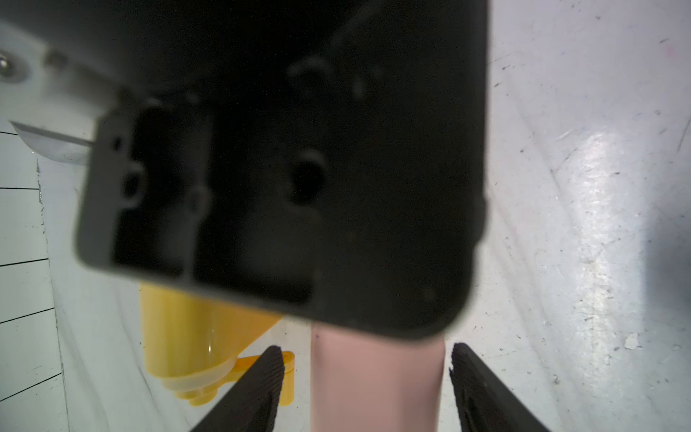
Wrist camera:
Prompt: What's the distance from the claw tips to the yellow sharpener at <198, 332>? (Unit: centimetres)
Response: 7.4

